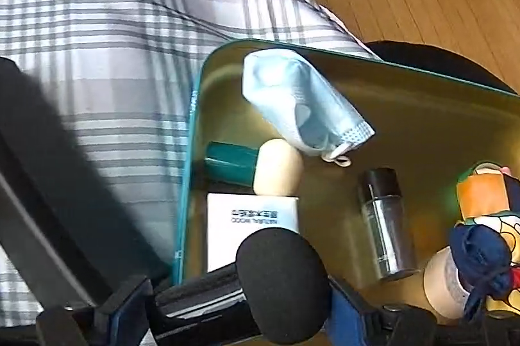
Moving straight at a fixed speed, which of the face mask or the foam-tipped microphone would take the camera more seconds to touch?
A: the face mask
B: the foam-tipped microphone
A
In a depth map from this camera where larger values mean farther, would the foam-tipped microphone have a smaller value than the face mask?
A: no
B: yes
B
